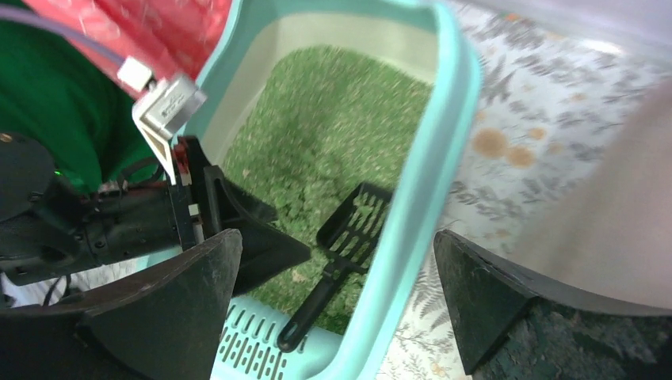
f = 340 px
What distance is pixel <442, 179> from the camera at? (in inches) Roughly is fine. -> About 14 in.
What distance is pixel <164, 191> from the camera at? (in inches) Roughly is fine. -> About 10 in.
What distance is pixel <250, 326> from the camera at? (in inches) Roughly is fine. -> About 14 in.
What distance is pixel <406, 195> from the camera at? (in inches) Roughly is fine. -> About 12 in.
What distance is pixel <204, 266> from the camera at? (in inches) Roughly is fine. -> About 4 in.
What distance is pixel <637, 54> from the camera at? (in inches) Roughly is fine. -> About 17 in.
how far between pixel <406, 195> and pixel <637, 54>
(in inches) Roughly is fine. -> About 15 in.
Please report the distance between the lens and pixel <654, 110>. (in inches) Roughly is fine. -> About 16 in.
